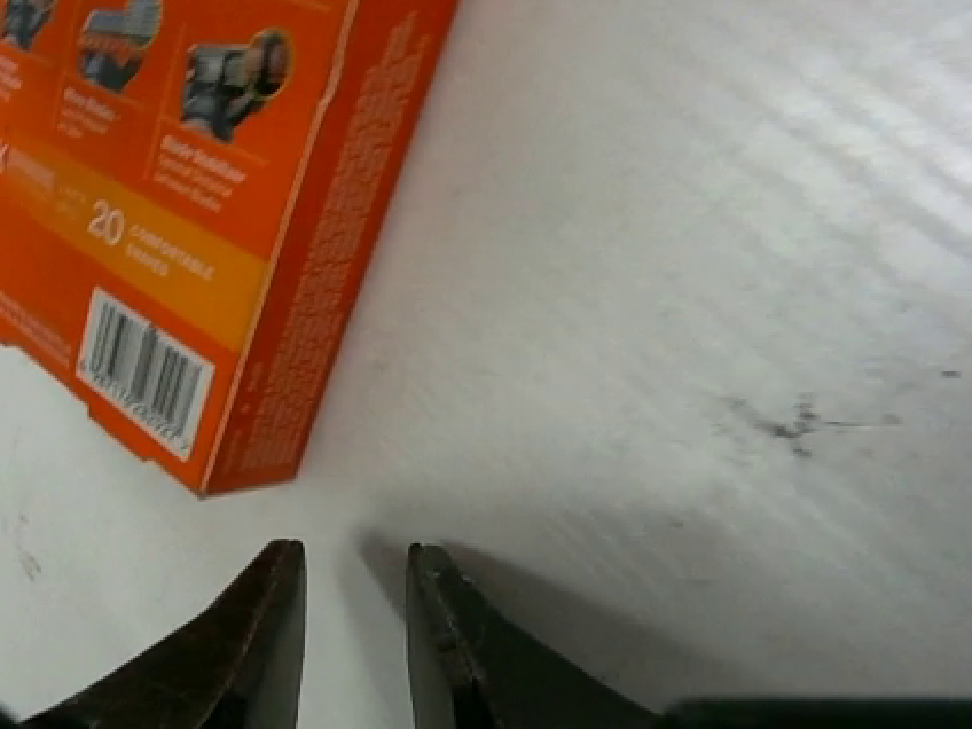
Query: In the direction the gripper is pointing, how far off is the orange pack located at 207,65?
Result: The orange pack located at 207,65: 5.4 cm.
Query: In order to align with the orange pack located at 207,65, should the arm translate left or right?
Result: Left!
